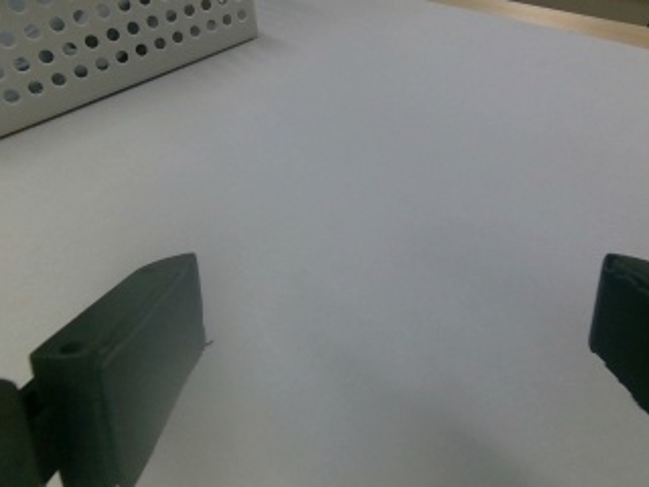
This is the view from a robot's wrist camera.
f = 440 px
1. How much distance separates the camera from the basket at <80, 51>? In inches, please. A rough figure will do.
12 in.
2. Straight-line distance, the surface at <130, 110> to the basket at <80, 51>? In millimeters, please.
47 mm.
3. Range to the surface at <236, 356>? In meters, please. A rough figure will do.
0.17 m.
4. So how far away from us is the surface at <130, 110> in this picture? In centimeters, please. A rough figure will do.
32 cm.
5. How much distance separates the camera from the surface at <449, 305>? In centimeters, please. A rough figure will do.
17 cm.
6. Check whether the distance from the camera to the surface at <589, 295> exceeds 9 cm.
Yep.
